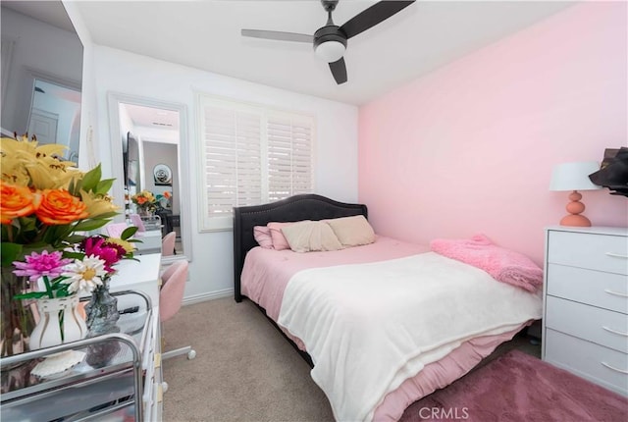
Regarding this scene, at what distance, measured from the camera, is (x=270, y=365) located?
1.80m

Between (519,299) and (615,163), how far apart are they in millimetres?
1026

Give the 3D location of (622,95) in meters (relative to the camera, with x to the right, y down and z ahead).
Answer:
(2.09, -0.78, 1.69)

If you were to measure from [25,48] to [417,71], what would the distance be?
3.06 metres

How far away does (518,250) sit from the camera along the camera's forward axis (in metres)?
2.20

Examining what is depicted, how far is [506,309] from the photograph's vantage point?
167 centimetres

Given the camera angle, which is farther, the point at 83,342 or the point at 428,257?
the point at 428,257

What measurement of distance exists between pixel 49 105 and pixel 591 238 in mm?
3021

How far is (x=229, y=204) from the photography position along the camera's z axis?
9.80 feet

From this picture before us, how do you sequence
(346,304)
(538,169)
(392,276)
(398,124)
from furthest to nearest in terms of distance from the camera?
(398,124) → (538,169) → (392,276) → (346,304)

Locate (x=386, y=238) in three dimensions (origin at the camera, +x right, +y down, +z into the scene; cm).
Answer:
(93, 36, 323)

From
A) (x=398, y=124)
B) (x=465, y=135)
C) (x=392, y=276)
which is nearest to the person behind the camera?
(x=392, y=276)

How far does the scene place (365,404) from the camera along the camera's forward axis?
41.8 inches

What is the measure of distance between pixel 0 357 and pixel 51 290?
163 mm

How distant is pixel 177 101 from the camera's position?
267cm

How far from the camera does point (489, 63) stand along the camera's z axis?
2344mm

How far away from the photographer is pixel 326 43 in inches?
66.2

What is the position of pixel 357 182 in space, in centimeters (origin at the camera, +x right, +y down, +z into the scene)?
(69, -46, 396)

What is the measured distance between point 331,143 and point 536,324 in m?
2.98

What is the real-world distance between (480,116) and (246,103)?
253 centimetres

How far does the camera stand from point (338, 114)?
12.2 feet

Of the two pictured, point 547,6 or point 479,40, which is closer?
point 547,6

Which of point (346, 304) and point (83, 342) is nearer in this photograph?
point (83, 342)
